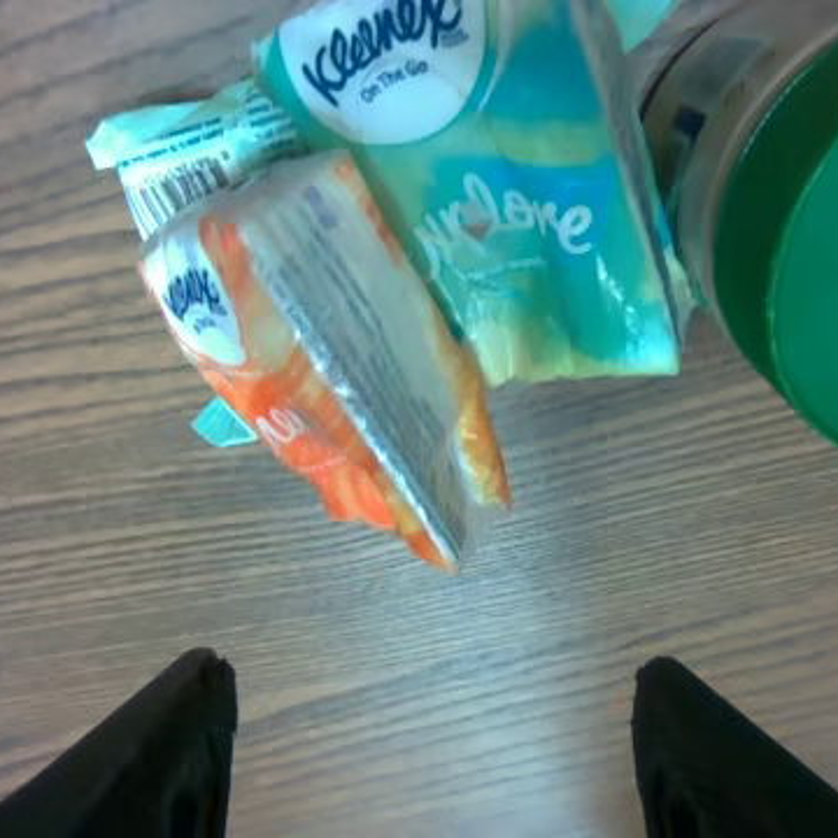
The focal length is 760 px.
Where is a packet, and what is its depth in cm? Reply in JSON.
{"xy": [285, 282], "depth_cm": 11.3}
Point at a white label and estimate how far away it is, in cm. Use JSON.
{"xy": [382, 57], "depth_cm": 10.8}
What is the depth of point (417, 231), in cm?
12.6
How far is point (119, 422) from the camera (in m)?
0.205
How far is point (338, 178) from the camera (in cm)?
11.8
